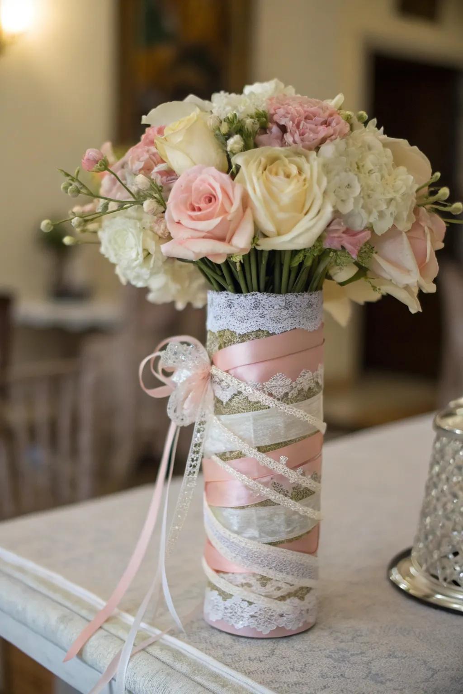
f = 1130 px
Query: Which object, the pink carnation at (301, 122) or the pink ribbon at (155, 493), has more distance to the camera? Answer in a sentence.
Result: Checking the pink carnation at (301, 122) against the pink ribbon at (155, 493), the farther from the camera turns out to be the pink ribbon.
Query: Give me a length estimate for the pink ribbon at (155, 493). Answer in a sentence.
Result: In the real world, the longest dimension of the pink ribbon at (155, 493) is about 28.1 centimeters.
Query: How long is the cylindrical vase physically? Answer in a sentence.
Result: Physically, the cylindrical vase is about 26.7 centimeters in length.
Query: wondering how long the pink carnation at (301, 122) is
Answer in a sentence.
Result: At full length, the pink carnation at (301, 122) measures close to 5.7 centimeters.
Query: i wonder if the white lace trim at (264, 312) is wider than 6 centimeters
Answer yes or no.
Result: No.
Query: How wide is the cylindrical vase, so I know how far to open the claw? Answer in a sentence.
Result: To grasp the cylindrical vase, the gripper must open about 9.1 centimeters.
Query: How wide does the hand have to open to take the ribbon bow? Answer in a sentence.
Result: Measured across, the ribbon bow comes to 5.6 centimeters.
